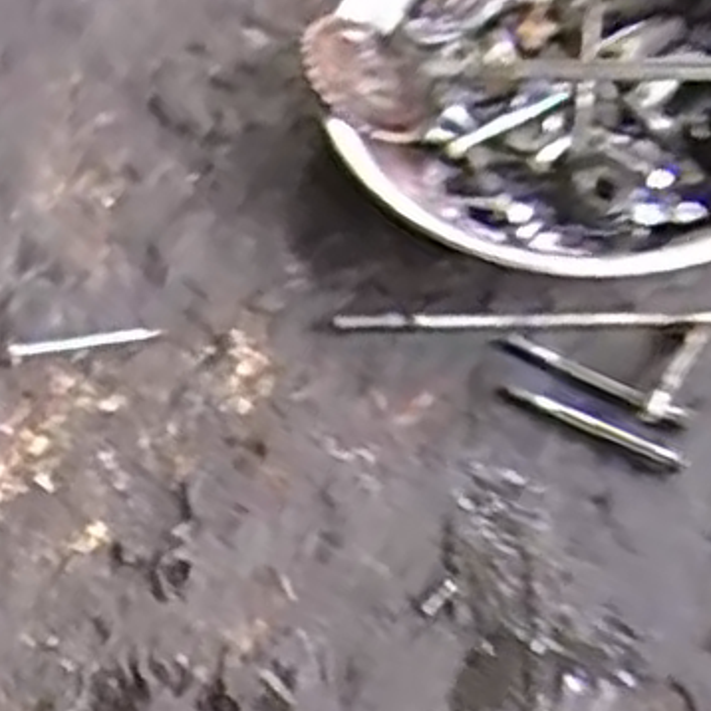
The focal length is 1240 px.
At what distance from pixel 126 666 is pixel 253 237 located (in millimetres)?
184

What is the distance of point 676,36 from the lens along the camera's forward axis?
1.768 feet

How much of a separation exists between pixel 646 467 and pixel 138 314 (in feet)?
0.655

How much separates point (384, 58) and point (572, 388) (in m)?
0.164

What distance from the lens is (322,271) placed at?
1.638ft

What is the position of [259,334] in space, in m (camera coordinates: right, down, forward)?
(-0.037, -0.008, 0.478)

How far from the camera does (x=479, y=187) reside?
0.512m

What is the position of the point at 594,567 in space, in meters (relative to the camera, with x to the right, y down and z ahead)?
(0.079, 0.070, 0.418)

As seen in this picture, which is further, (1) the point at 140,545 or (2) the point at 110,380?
(2) the point at 110,380

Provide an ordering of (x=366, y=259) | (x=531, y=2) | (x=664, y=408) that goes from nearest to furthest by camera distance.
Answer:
(x=664, y=408)
(x=366, y=259)
(x=531, y=2)

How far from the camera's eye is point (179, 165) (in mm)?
534

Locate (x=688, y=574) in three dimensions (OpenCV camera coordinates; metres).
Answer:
(0.108, 0.071, 0.414)

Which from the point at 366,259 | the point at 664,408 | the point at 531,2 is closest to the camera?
the point at 664,408

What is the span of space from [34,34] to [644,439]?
1.095 ft

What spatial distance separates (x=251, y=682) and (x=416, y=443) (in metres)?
0.105

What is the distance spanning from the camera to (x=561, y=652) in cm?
39.8

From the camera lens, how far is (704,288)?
1.590 feet

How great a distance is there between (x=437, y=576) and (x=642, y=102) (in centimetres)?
22.4

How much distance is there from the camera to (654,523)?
42.3 centimetres

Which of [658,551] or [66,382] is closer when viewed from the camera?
[658,551]

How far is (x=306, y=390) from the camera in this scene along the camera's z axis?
1.515ft

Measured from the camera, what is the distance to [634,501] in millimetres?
428

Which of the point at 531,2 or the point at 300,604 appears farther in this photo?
the point at 531,2
